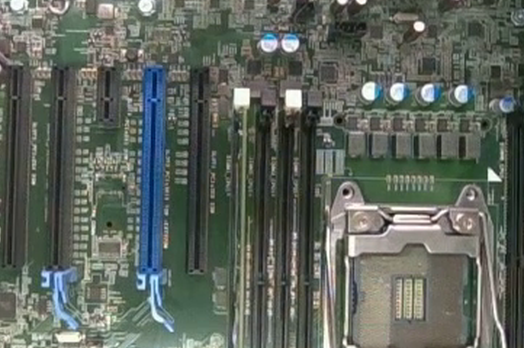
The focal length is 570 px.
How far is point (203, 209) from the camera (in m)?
0.256
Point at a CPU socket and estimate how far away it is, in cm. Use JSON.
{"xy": [412, 325], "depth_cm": 25.3}
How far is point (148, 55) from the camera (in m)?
0.260
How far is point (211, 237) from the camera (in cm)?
25.7
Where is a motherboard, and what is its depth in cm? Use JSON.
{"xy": [251, 179], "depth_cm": 25.7}
